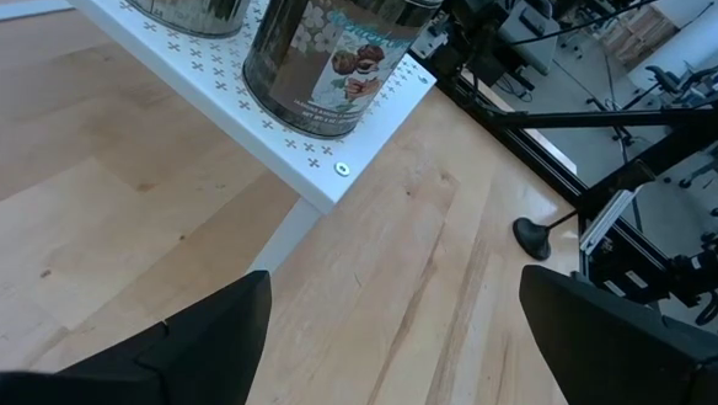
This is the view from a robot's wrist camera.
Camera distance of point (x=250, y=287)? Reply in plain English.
Maybe 92 millimeters.
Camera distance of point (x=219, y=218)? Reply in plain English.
Maybe 321 millimeters.
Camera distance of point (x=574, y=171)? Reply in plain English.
Maybe 787 millimeters.
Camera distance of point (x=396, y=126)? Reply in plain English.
Maybe 284 millimeters.
